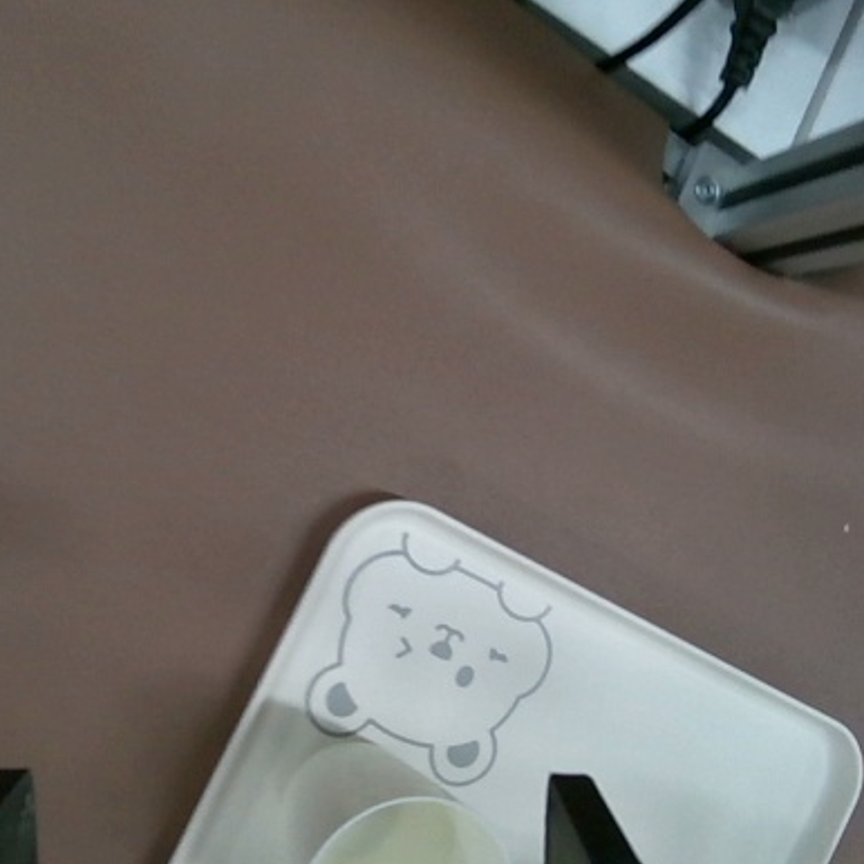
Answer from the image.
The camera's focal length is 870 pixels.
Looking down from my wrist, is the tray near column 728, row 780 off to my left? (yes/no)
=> No
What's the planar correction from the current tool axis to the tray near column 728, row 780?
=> Right: 7.7 inches, then down: 3.9 inches
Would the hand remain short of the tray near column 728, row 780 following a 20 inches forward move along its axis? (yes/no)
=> No
